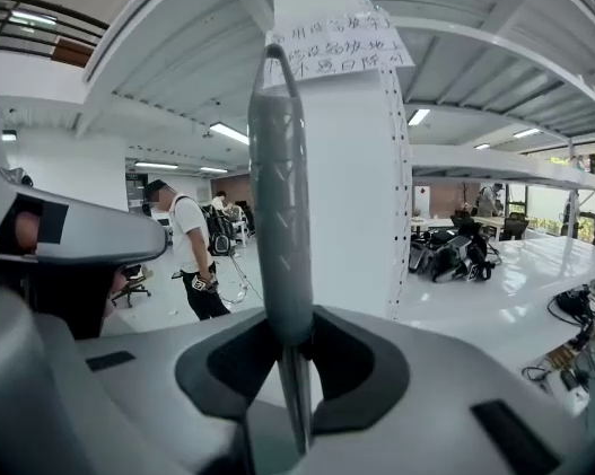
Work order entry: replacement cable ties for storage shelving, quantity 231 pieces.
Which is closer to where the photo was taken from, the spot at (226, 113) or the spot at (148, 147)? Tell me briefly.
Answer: Closer: the spot at (226, 113)
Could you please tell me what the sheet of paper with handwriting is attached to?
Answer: The handwritten paper is on the white upright post of the shelving.
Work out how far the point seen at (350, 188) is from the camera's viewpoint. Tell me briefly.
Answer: Somewhere near 0.29 m.
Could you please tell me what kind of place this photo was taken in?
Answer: An indoor workshop or office space
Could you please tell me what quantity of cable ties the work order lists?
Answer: 231 pieces
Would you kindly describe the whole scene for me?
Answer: A grey gripper-like device fills the foreground, with white metal shelving behind it that holds some black equipment. A person in a white top and dark cap stands to the left, and other people can be seen further back in a bright room with ceiling lights.
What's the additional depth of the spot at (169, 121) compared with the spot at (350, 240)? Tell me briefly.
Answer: Something like 1.56 m.
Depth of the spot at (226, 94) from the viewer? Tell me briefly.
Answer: Roughly 1.73 m from the viewpoint.
